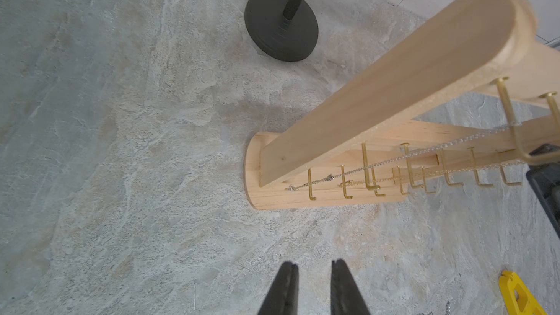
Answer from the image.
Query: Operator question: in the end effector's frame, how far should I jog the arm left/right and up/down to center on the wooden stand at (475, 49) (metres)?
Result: right 0.05 metres, up 0.07 metres
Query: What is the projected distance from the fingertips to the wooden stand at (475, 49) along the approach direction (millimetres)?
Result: 19 millimetres
